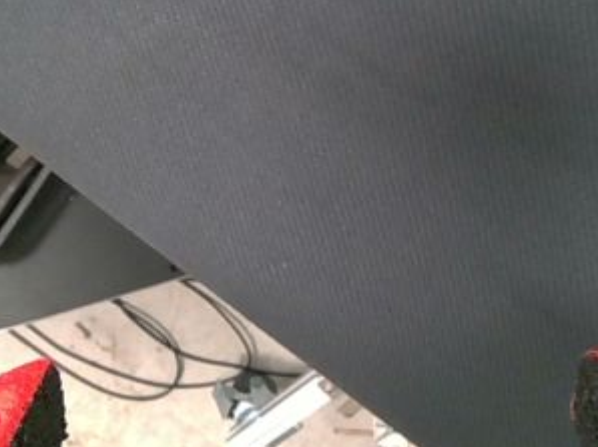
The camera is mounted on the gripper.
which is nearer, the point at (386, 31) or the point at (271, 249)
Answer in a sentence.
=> It looks like the point at (386, 31) is nearer.
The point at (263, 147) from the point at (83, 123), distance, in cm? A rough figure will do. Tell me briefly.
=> Around 3 cm.
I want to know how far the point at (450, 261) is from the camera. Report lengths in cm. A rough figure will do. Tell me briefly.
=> About 14 cm from the camera.
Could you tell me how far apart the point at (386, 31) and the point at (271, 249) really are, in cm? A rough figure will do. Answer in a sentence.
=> The distance is about 5 cm.
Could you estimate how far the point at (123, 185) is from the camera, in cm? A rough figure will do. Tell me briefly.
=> 15 cm from the camera.
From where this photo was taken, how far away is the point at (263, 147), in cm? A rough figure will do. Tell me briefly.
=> Somewhere near 14 cm.
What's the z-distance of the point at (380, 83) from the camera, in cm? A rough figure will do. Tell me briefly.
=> About 13 cm.
